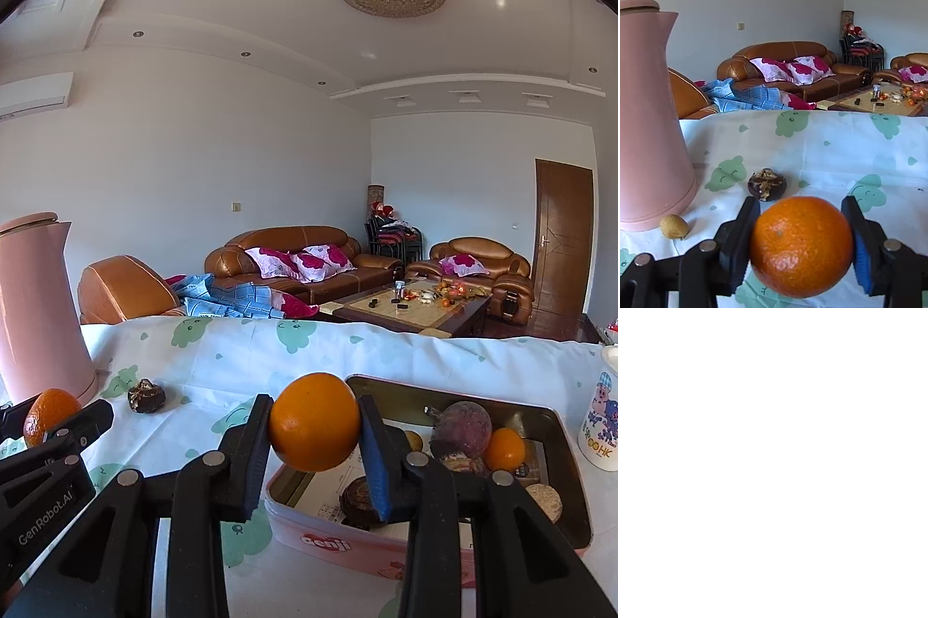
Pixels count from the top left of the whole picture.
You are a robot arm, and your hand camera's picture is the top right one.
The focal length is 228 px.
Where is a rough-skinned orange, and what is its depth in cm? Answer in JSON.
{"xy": [801, 247], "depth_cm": 7.8}
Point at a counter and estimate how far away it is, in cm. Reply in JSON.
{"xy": [844, 150], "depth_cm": 29.5}
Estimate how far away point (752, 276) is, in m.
0.161
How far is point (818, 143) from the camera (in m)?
0.301
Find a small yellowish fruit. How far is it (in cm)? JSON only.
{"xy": [674, 226], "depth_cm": 18.2}
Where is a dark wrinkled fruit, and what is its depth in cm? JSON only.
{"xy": [767, 184], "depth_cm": 24.1}
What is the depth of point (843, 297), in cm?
14.5
